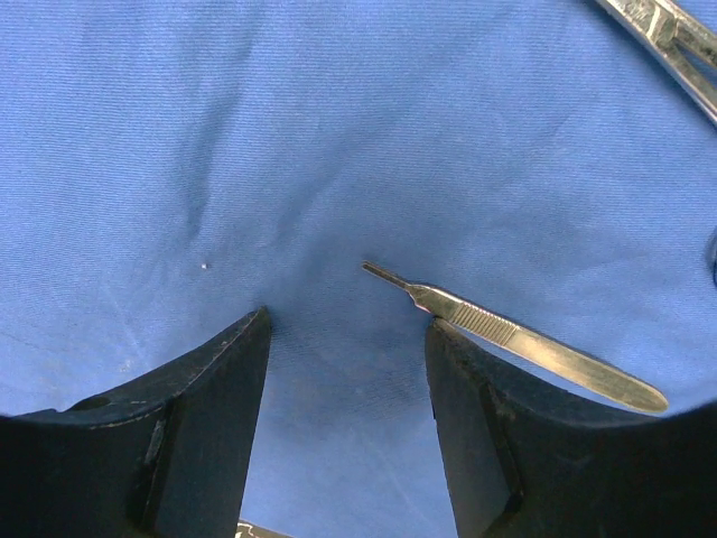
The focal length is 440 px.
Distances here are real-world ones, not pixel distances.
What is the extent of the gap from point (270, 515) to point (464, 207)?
0.564 feet

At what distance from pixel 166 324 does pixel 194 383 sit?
0.070 metres

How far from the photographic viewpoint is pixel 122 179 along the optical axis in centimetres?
12.4

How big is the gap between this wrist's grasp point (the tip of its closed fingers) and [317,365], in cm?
1.9

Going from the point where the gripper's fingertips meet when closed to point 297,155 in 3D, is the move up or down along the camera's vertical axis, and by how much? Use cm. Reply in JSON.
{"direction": "up", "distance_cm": 5.0}

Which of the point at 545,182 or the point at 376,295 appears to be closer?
the point at 545,182

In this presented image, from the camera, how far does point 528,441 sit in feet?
0.204

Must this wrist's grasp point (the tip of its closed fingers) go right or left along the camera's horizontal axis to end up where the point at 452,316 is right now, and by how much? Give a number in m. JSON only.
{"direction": "right", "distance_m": 0.035}

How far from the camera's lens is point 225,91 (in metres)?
0.110

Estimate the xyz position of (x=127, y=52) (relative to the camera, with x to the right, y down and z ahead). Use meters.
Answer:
(-0.055, -0.054, 0.107)

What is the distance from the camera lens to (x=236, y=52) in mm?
106

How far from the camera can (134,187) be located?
0.409 ft

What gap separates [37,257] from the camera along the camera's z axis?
139 mm

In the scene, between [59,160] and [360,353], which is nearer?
[59,160]

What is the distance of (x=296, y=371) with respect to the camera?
6.27 inches

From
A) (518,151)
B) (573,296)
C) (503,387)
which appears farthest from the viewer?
(573,296)

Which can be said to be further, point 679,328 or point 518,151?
point 679,328

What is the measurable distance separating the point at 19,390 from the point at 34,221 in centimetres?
8.0

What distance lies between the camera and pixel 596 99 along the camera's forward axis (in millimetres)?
108

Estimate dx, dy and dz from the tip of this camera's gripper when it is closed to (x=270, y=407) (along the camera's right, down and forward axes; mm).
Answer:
(-29, 33, 20)

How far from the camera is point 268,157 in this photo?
118 mm

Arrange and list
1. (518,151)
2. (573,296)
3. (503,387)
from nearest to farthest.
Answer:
(503,387) → (518,151) → (573,296)

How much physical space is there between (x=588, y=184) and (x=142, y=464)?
0.122m

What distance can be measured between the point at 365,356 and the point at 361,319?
16 mm

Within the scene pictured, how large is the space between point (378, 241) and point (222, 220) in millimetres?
46

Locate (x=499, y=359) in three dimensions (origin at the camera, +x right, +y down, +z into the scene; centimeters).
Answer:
(3.5, 2.1, 10.3)

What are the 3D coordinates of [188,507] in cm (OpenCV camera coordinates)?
(-2.9, 4.2, 7.8)
